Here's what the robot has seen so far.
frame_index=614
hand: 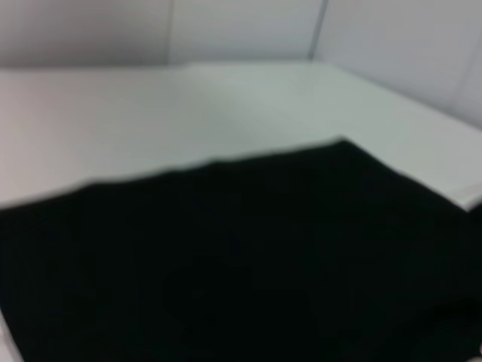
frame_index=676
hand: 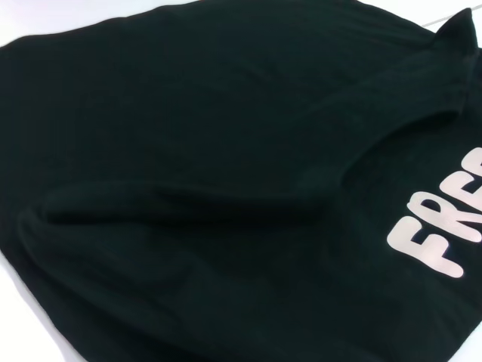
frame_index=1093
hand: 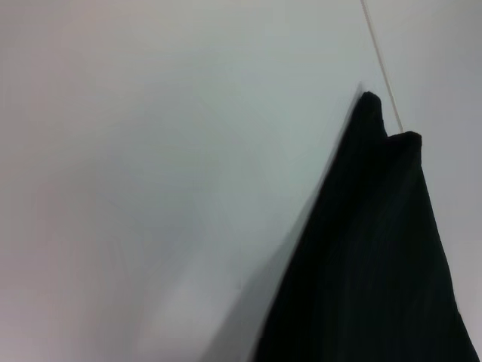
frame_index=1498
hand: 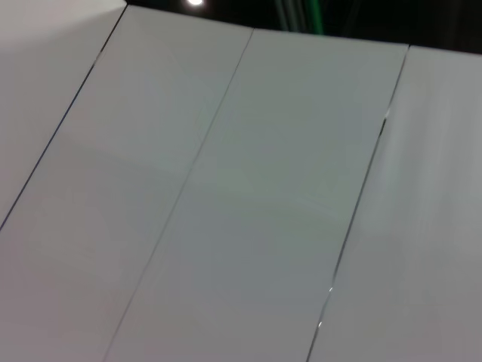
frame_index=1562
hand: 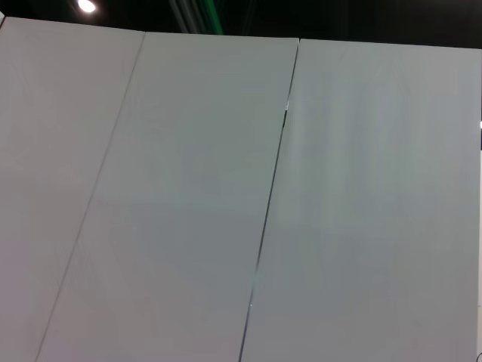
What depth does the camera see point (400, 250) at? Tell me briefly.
Looks like 82cm.
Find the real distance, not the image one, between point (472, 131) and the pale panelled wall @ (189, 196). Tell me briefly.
~56cm
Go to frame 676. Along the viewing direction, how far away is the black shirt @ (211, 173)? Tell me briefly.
Roughly 32cm.
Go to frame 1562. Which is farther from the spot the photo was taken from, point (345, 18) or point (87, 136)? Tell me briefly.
Farther: point (345, 18)
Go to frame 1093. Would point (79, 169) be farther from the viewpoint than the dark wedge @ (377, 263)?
nope
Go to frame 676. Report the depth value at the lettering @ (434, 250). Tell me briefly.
Looks like 29cm.
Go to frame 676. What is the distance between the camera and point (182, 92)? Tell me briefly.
Approximately 40cm.
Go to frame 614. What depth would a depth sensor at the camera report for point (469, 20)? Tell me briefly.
I'd estimate 87cm.
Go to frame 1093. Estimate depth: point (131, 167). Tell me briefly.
Looks like 15cm.
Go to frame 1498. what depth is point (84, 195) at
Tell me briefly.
Point (84, 195) sits about 106cm away.
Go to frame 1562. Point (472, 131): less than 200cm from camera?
yep
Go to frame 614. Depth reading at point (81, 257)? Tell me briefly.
The camera is 39cm from point (81, 257).
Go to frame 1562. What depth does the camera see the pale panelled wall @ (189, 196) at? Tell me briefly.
92cm from the camera.
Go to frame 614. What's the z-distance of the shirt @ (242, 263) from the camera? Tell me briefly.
Estimated at 41cm.
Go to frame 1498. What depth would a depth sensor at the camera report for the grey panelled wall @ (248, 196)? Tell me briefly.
Roughly 96cm from the viewpoint.
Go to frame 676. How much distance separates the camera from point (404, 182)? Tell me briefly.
It's 34cm away.
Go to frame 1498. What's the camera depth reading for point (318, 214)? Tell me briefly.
Point (318, 214) sits about 91cm away.
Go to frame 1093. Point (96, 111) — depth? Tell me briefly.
14cm or so.
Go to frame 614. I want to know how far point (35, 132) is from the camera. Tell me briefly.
Looks like 56cm.
